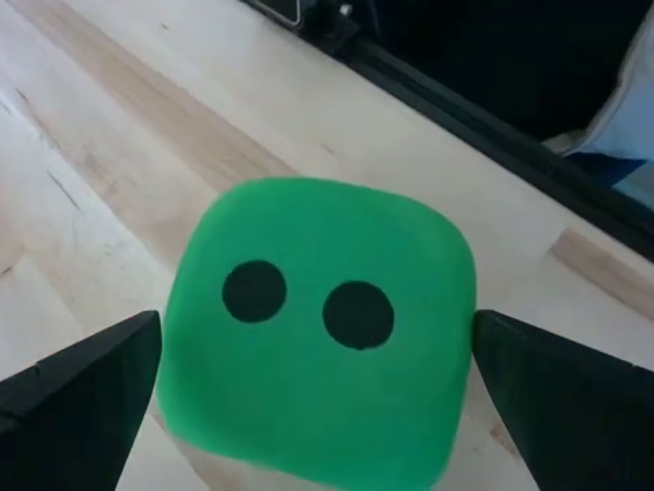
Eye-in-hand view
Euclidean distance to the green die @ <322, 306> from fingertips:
7mm.
